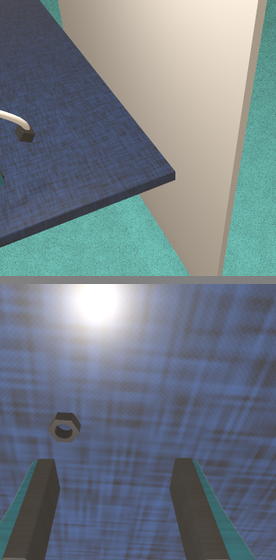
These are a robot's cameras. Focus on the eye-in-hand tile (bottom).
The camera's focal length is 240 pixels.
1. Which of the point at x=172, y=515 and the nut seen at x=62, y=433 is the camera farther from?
The point at x=172, y=515
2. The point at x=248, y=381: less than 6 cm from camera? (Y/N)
N
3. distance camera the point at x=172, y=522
16.9 cm
